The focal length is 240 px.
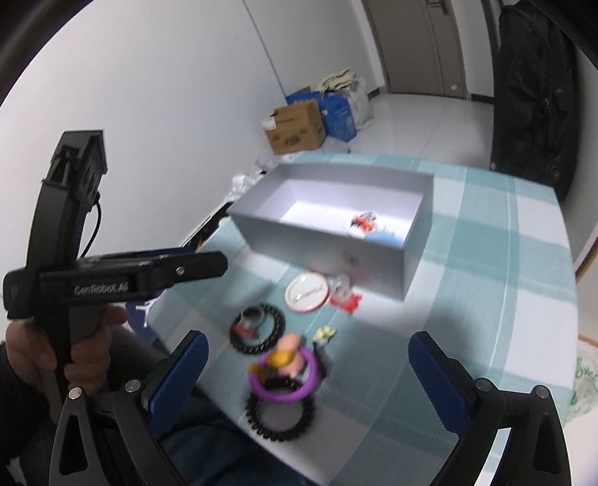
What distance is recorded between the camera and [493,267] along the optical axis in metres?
0.161

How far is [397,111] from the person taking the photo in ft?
5.260

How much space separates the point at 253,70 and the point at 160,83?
518 millimetres

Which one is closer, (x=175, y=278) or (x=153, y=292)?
(x=153, y=292)

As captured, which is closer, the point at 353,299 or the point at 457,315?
the point at 457,315

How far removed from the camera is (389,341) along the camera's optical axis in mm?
157

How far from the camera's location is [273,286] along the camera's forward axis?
0.234 metres

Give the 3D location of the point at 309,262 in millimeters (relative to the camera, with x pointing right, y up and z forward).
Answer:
(9, -17, 216)

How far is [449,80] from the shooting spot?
155.0 centimetres

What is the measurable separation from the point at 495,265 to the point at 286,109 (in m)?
1.275

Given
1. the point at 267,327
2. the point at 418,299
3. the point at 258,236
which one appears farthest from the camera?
the point at 258,236

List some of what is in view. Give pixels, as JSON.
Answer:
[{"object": "grey box", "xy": [327, 230]}]

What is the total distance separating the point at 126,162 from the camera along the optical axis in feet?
2.469

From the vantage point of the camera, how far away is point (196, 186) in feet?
3.405

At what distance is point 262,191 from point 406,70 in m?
2.463

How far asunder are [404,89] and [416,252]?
255.4 centimetres

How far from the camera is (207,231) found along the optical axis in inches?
42.79

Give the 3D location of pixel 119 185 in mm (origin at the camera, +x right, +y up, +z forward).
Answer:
(-723, 246, 757)
